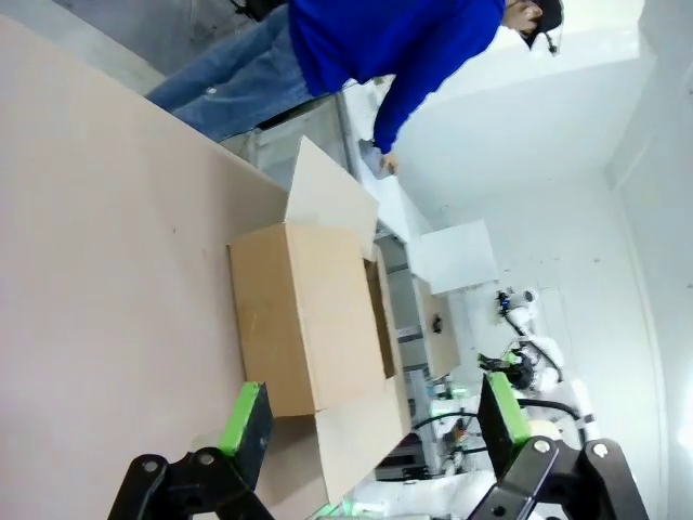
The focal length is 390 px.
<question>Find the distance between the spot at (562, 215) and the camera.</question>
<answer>3098mm</answer>
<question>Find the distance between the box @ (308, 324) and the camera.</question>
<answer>485mm</answer>
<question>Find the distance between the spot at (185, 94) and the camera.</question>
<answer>1258mm</answer>
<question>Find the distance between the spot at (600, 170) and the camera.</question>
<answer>2985mm</answer>
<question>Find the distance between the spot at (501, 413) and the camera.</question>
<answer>107mm</answer>
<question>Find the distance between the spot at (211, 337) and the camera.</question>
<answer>471mm</answer>
